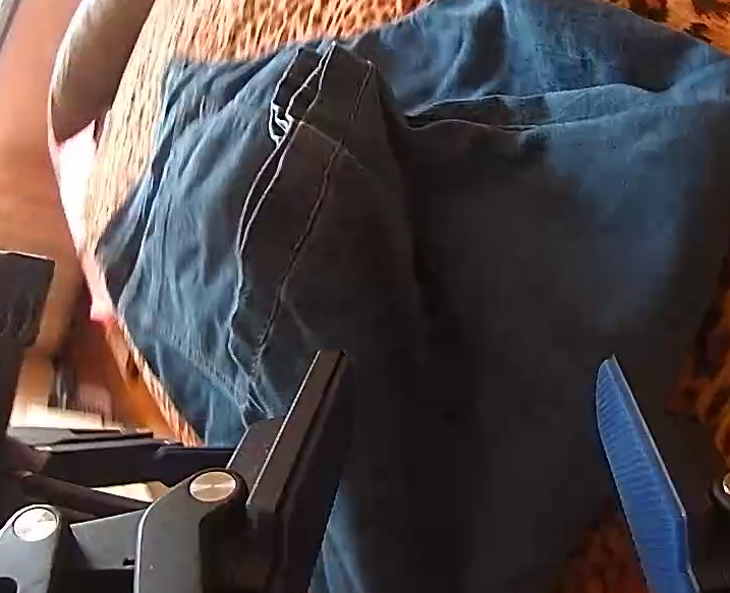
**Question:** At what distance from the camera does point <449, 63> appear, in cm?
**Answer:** 23.2 cm

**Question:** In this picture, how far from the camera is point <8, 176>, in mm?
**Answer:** 2606 mm

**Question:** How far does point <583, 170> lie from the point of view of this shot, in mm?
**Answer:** 166 mm

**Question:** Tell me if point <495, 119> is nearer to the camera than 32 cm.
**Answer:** Yep

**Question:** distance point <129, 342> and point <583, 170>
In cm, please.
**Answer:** 34.6 cm

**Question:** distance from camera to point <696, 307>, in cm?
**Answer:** 14.6 cm

